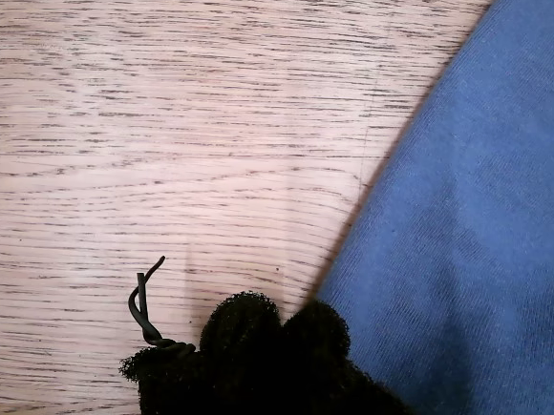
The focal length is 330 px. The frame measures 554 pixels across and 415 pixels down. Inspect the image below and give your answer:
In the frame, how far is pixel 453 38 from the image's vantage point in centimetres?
10.3

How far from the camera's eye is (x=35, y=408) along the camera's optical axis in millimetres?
86

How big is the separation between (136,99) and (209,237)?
0.04 metres

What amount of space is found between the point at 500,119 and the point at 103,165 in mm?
116

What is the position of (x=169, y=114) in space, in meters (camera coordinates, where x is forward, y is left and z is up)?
(0.092, 0.030, 0.026)

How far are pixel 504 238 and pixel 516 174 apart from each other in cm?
2.0

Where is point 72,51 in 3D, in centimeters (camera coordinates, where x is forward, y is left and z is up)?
(8.9, 5.6, 4.3)

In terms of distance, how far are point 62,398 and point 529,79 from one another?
162 mm

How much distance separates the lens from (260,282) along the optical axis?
3.65 inches

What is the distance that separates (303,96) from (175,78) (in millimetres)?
37

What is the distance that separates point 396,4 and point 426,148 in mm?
46

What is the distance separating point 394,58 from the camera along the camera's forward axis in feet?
0.33

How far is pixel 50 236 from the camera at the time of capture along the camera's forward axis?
8.7 centimetres

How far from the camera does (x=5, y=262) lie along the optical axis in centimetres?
8.6

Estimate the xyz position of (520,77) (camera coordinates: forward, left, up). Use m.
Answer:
(0.103, -0.075, 0.040)

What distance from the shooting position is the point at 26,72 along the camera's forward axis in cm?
8.8

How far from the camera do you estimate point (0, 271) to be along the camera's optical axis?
0.09m

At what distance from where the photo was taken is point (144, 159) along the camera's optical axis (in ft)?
0.30
